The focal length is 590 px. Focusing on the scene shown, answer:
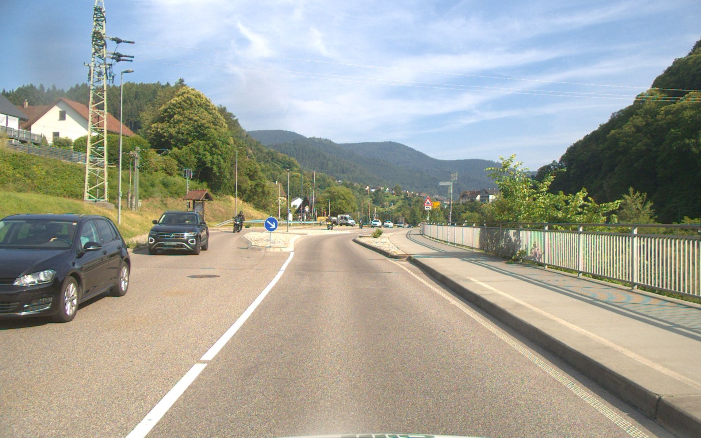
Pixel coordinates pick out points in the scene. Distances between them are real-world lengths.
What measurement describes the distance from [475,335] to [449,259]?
39.6 ft

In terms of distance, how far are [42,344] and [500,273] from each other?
10381 millimetres

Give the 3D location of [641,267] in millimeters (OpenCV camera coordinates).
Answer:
(5353, 934, 11054)

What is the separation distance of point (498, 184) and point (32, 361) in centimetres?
1596

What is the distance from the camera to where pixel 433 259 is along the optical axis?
783 inches

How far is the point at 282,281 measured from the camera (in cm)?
1376

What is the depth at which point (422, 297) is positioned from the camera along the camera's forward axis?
11.4m

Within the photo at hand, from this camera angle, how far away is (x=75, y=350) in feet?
21.4

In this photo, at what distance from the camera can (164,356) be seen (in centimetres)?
631

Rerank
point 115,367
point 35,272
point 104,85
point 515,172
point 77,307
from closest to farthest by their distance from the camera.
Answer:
point 115,367
point 35,272
point 77,307
point 515,172
point 104,85

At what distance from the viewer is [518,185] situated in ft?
68.4

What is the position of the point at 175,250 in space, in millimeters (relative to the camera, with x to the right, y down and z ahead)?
(-7185, 1338, 23369)

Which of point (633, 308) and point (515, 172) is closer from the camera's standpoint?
point (633, 308)

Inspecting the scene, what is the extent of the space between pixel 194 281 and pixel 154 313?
14.1ft

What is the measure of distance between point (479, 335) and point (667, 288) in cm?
436

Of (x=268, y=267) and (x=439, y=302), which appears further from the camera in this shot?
(x=268, y=267)

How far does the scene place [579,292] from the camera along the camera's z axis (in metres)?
10.6

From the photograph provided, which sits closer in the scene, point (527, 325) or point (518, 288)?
point (527, 325)

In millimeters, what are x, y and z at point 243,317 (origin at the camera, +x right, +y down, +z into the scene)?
(-1675, 1442, 8777)

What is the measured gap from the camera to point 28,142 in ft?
235

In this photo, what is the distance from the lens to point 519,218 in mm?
19940

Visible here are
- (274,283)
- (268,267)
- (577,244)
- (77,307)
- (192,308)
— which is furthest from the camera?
(268,267)

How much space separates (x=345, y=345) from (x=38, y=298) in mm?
4287
